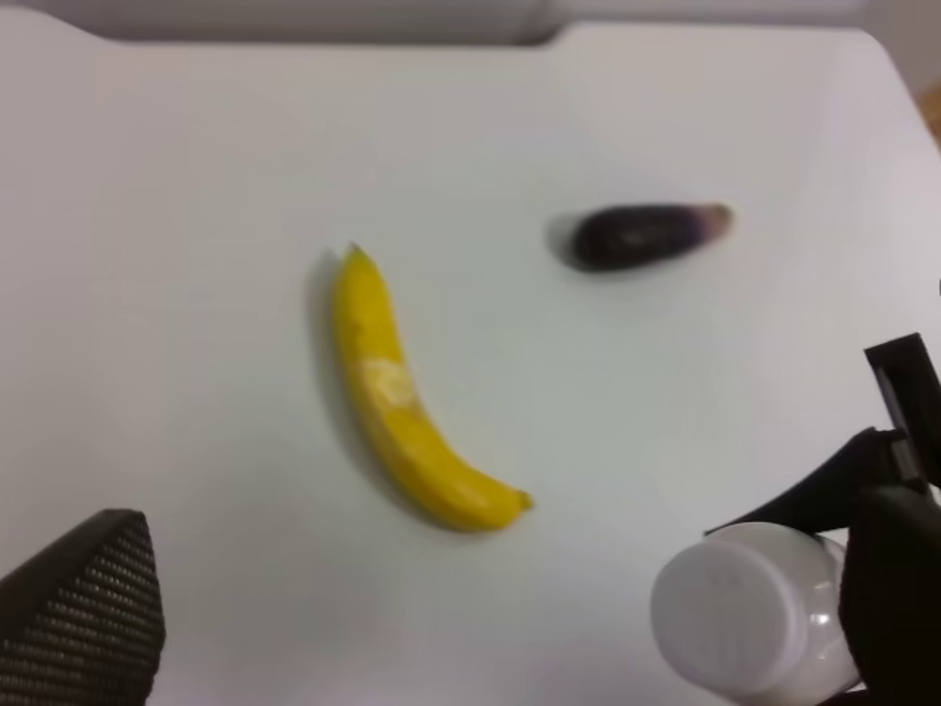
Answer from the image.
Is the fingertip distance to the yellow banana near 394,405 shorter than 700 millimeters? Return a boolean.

true

